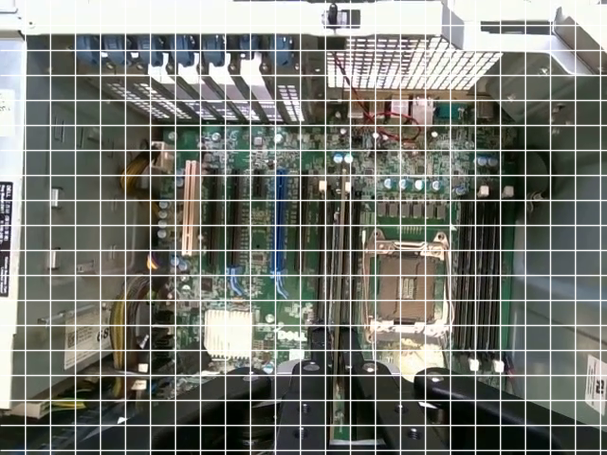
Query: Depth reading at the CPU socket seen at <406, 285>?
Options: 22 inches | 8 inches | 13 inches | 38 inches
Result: 13 inches
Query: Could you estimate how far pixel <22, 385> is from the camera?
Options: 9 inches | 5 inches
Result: 9 inches
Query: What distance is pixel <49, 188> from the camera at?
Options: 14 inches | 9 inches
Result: 9 inches
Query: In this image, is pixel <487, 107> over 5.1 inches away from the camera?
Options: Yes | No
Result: Yes
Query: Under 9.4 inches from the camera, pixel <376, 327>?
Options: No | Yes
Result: No
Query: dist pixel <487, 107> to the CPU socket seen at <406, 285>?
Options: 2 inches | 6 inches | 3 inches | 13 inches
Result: 6 inches
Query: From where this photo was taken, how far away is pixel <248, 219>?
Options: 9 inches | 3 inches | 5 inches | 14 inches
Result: 14 inches
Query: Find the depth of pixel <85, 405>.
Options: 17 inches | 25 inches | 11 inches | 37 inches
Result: 11 inches
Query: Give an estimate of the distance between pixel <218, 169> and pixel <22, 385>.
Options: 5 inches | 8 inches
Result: 8 inches
